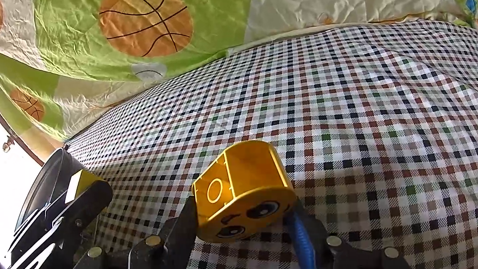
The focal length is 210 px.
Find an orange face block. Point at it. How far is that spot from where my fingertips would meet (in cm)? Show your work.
Where the fingertips would meet: at (243, 204), depth: about 12.9 cm
Orange face block: at (245, 189), depth: about 8.7 cm
Ahead = object depth - fingertip depth = 8.7 - 12.9 = -4.2 cm
Right of the fingertips: about 0.1 cm
Down from the fingertips: about -1.8 cm
Straight-line distance = sqrt(ahead^2 + right^2 + down^2) = sqrt((-4.2)^2 + 0.1^2 + (-1.8)^2) = 4.6 cm
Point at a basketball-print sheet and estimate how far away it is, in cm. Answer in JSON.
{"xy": [91, 11], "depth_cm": 21.6}
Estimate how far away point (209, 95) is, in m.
0.257
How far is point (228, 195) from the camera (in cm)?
9.5
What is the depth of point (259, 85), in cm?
22.8
